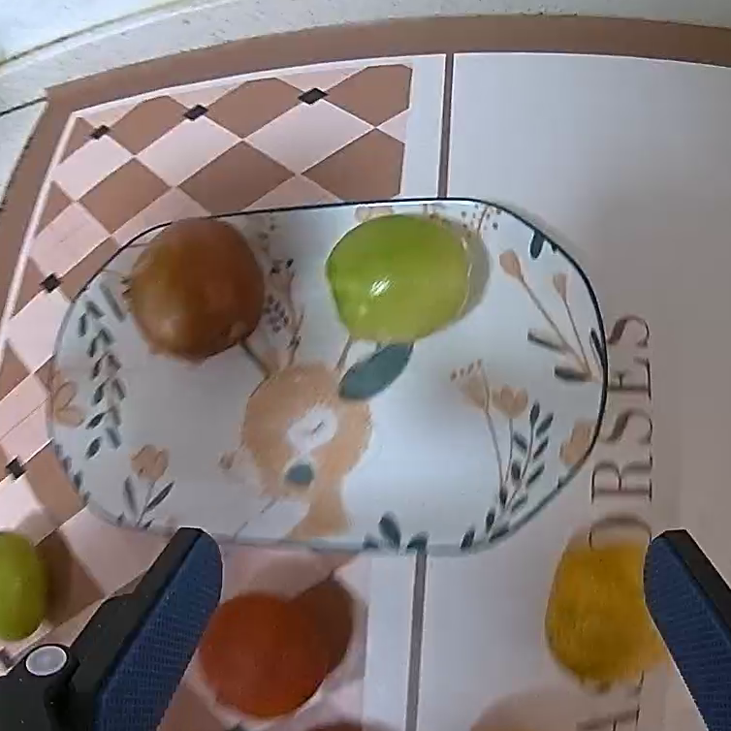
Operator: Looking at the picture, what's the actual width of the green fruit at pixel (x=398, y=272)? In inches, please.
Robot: 2.3 inches
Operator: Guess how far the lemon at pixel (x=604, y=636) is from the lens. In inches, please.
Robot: 7.5 inches
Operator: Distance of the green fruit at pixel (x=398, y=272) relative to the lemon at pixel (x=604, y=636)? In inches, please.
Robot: 6.2 inches
